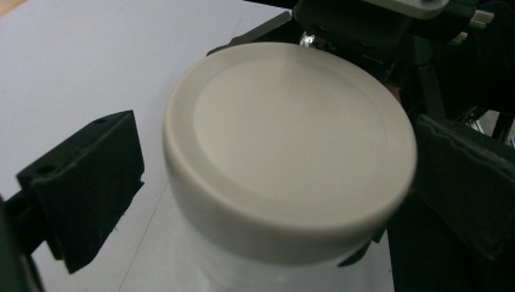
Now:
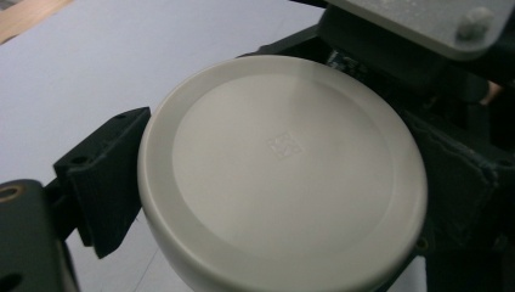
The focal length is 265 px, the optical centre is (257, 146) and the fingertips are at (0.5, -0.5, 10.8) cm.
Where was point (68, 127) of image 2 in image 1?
[30, 135]
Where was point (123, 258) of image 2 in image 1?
[105, 256]
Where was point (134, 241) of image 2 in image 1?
[115, 239]
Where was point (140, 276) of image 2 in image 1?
[125, 271]
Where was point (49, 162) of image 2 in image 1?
[11, 172]
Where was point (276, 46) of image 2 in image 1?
[248, 36]
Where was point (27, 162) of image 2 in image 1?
out of view
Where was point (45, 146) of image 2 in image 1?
[7, 156]
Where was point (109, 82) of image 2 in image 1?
[70, 88]
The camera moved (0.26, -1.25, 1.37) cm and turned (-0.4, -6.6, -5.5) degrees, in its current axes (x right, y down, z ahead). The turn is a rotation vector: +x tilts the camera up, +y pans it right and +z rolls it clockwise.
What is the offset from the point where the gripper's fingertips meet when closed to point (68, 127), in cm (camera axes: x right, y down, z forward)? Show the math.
In image 1: (30, 135)
Lens distortion: small
With the camera's turn undone = (30, 135) rotated by (0.4, 6.6, 5.5) degrees = (80, 116)
Disparity in x = 80 - 68 = 12 px
Pixels from centre = 80 - 257 = -177 px
Depth = (focal length * move right - pixels from centre * move ahead) / disparity = (265 * 0.26 - (-177) * 1.37) / 12 = (68.9 - (-242.49)) / 12 = 311.39 / 12 = 25.9 cm
Right of the camera ~ -18.7 cm
Down from the camera ~ -1.9 cm
From the fingertips = (right, down, depth) - fingertips = (-18.7, -1.9, 25.9) - (0.5, -0.5, 10.8) = (-19.2, -1.4, 15.1) cm
Between the fingers? no
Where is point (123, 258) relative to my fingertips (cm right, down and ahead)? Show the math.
In image 1: (105, 256)
Lens distortion: small
With the camera's turn undone = (105, 256) rotated by (0.4, 6.6, 5.5) degrees = (135, 235)
Disparity in y = 235 - 258 = -23 px
Pixels from centre = 235 - 146 = 89 px
Depth = (focal length * move down - pixels from centre * move ahead) / disparity = (265 * (-1.25) - 89 * 1.37) / (-23) = (-331.25 - 121.93) / (-23) = -453.18 / (-23) = 19.7 cm
Right of the camera ~ -10.1 cm
Down from the camera ~ 8.4 cm
From the fingertips = (right, down, depth) - fingertips = (-10.1, 8.4, 19.7) - (0.5, -0.5, 10.8) = (-10.6, 8.9, 8.9) cm
Between the fingers? no
